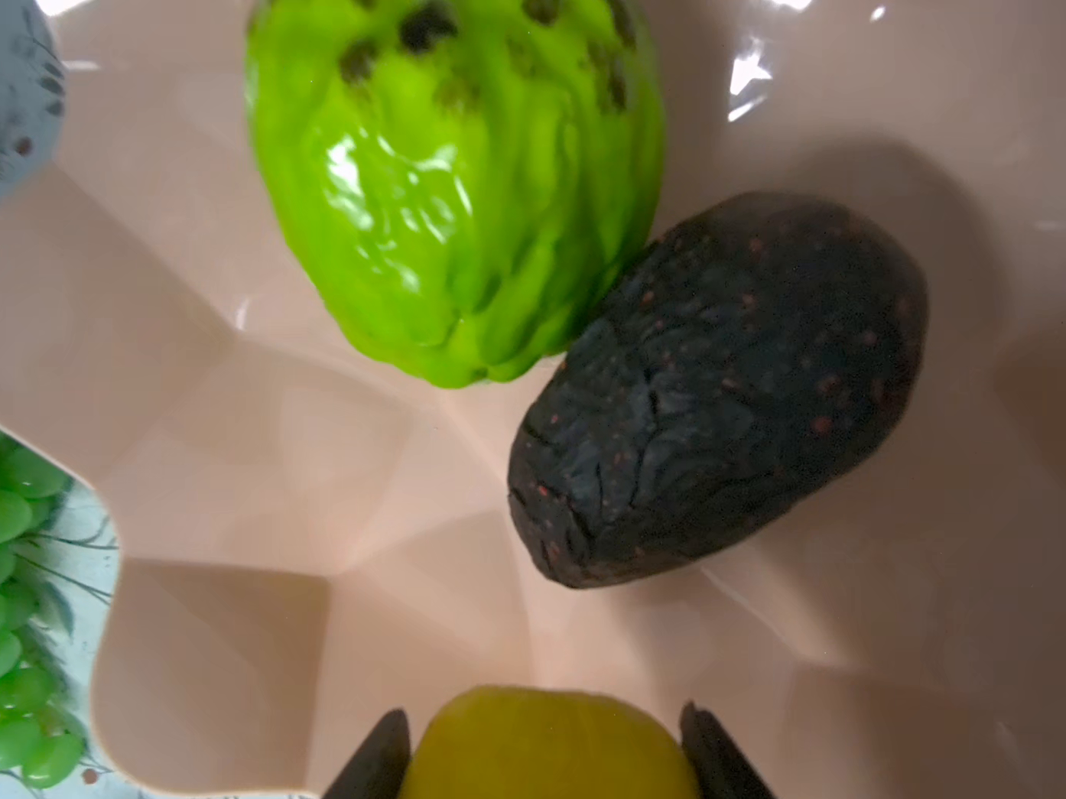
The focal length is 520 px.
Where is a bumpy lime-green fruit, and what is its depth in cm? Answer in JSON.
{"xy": [457, 128], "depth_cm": 6.6}
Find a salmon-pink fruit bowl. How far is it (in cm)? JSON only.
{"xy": [921, 647], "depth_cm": 10.3}
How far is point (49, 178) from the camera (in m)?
0.113
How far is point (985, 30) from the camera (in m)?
0.086
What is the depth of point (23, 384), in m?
0.113
